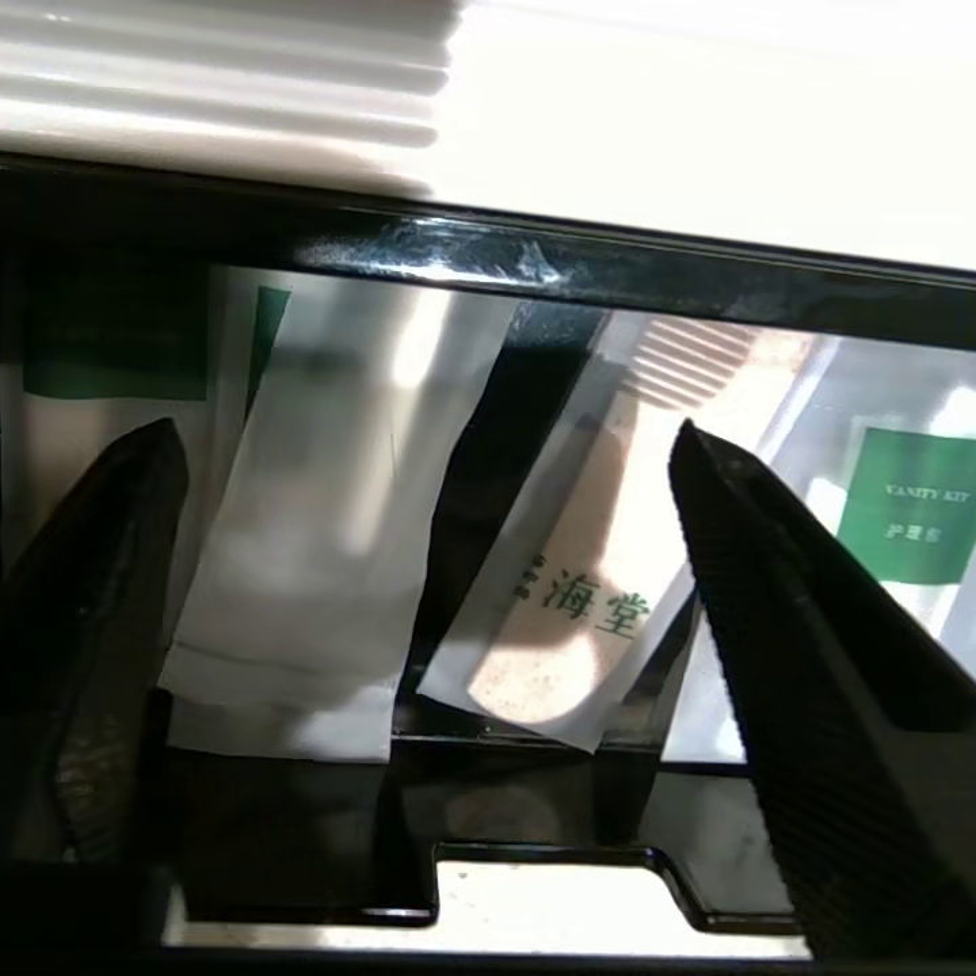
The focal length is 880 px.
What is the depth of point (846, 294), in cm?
9.6
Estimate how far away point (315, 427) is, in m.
0.144
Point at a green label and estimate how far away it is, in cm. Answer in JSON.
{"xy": [926, 507], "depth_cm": 15.6}
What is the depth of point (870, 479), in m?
0.154
